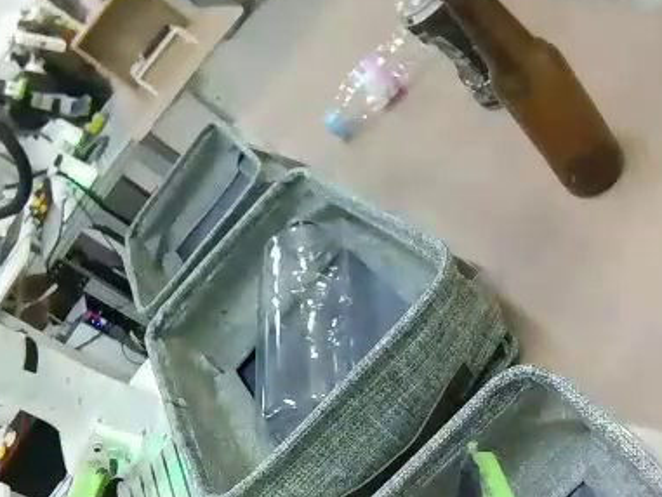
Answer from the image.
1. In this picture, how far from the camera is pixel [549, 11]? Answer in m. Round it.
0.59 m
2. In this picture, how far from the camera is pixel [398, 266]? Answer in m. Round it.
0.52 m
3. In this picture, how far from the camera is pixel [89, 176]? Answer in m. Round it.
2.26 m
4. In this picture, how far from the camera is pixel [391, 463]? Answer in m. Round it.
0.37 m
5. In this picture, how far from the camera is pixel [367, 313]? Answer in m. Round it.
0.53 m
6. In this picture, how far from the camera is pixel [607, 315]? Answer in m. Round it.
0.38 m
